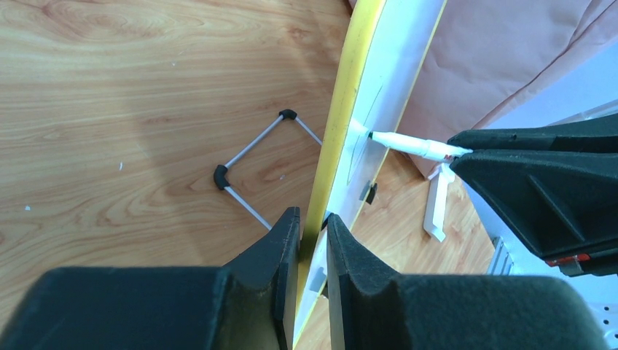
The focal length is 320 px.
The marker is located 70 mm from the end effector's fingertips.
